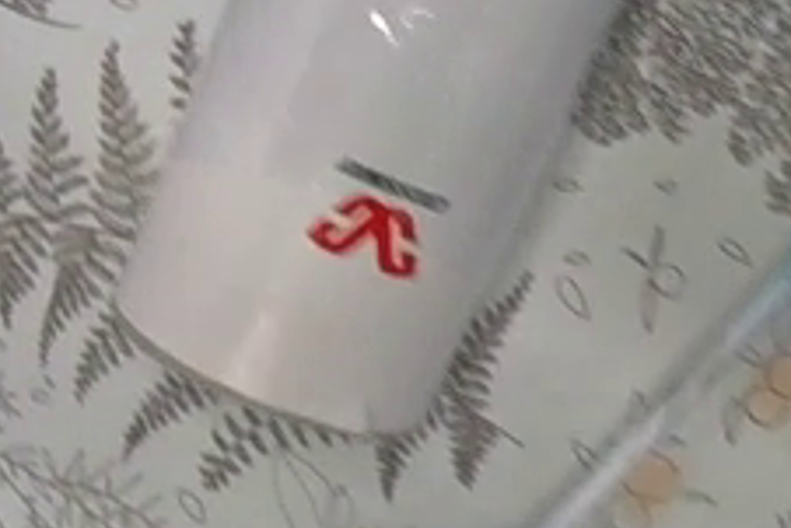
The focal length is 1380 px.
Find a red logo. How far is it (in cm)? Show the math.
Location: (369, 222)
Edge pixels: (326, 214), (414, 249)
Size in the image = √((414 - 326)² + (249 - 214)²) = 95 px
True size ≈ 1.6 cm
Distance = focal length · true size / size in the image = 1380 · 1.6 / 95 = 23.2 cm
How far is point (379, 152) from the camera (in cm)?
23.4
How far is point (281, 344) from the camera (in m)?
0.242
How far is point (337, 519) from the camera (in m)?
0.315
